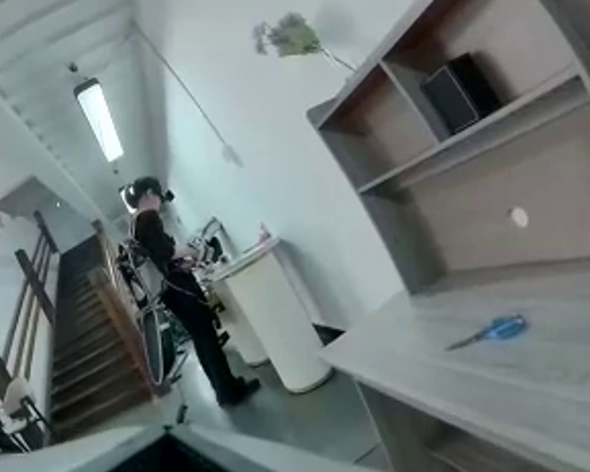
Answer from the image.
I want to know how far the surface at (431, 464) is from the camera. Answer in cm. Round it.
Depth: 83 centimeters.
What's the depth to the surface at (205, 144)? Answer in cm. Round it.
Its depth is about 208 centimeters.
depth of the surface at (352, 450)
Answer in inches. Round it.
Looks like 37 inches.
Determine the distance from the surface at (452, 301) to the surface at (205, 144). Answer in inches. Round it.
They're about 72 inches apart.
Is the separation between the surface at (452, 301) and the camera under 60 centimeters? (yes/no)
no
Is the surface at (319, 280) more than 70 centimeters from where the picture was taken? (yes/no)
yes
